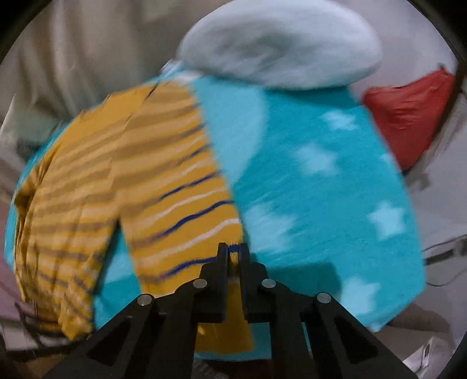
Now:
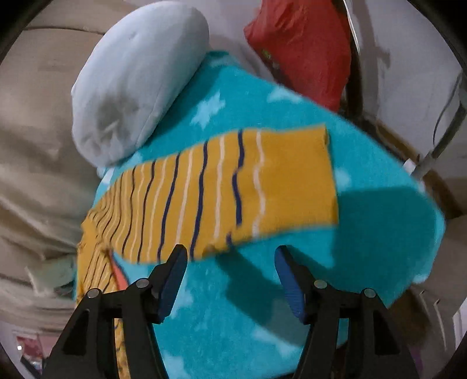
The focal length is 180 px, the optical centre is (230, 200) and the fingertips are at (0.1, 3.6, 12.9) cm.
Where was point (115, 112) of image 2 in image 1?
[284, 47]
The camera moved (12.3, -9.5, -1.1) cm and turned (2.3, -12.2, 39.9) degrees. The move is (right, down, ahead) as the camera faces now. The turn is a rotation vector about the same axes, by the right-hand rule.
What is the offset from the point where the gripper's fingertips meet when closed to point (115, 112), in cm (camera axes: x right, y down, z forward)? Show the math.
Same point in image 1: (284, 47)
Lens distortion: too large to triangulate
Depth by eye: about 19.7 cm
Right of the camera: about -16.8 cm
Down from the camera: about -12.9 cm
Offset = (right, down, depth) - fingertips = (-16.8, -12.9, 19.7) - (0.1, 3.6, 12.9) = (-16.9, -16.5, 6.8) cm
Is that point where the fingertips would close? no
